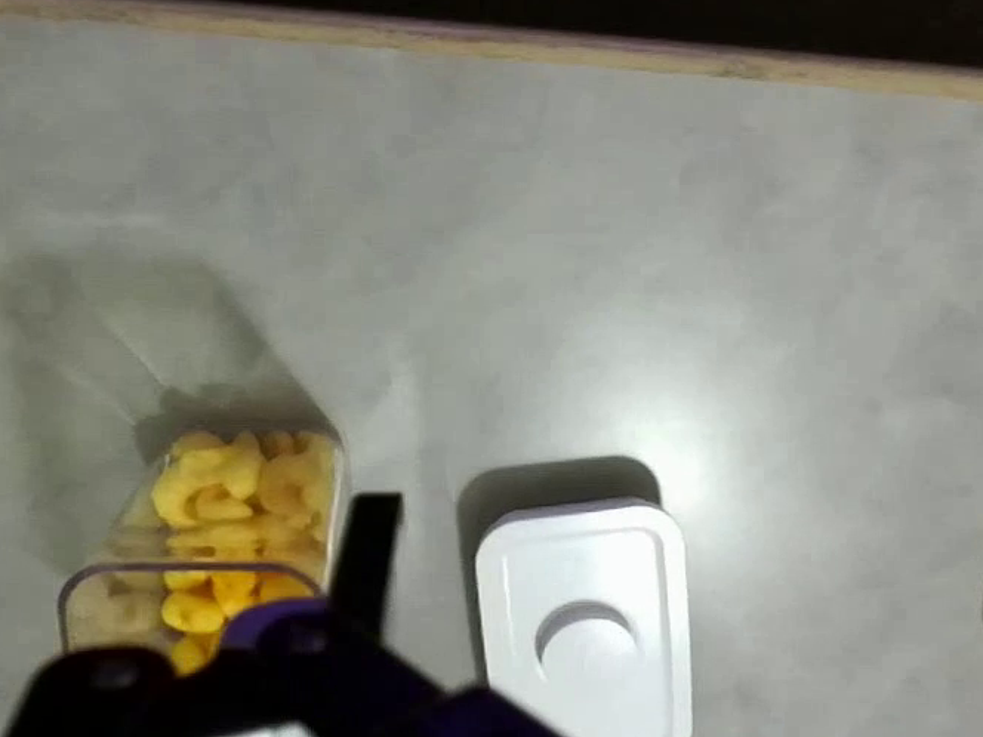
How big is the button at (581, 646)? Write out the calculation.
Physical span ≈ 5.1 cm
Edges: (537, 658), (632, 634)
Span in pixels = √((632 − 537)² + (658 − 634)²) = 98 px
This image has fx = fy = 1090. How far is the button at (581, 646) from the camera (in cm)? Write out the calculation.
Depth = focal length × physical span / span in pixels = 1090 × 5.1 / 98 = 56.7 cm
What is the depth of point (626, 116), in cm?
49.3
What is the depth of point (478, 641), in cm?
59.9
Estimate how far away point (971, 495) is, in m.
0.58
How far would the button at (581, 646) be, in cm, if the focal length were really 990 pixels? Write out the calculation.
Depth = focal length × physical span / span in pixels = 990 × 5.1 / 98 = 51.5 cm
